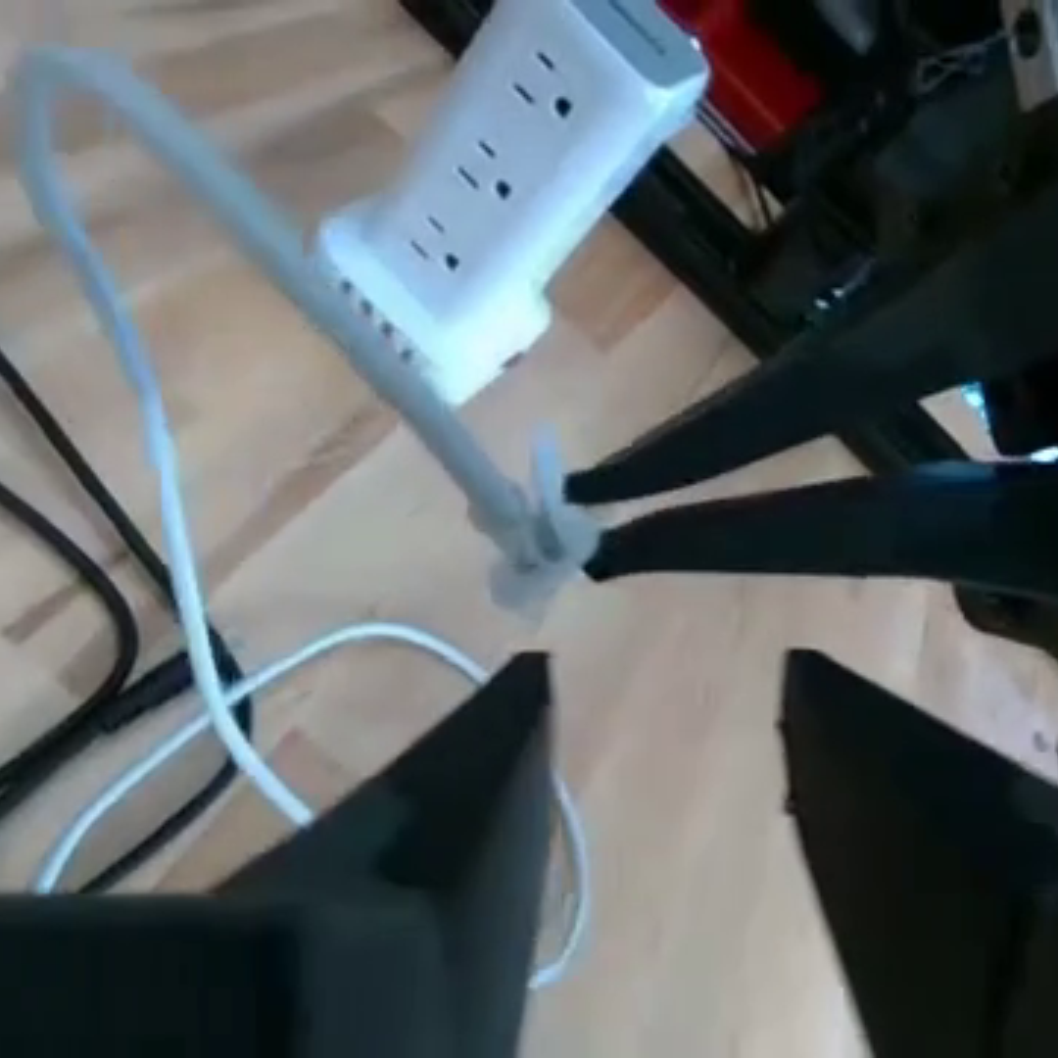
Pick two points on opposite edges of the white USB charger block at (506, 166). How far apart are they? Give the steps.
Physical span ≈ 6.2 cm
Opposite edges: (435, 110), (585, 229)
Span in the image = √((585 - 435)² + (229 - 110)²) = 191 px
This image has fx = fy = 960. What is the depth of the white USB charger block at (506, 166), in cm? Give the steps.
Distance from the camera = focal length × physical span / span in the image = 960 × 6.2 / 191 = 31.2 cm
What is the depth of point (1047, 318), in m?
0.116
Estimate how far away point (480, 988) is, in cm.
6.4
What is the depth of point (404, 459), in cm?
34.7
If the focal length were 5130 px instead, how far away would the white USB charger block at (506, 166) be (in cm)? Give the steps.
Distance from the camera = focal length × physical span / span in the image = 5130 × 6.2 / 191 = 166.5 cm
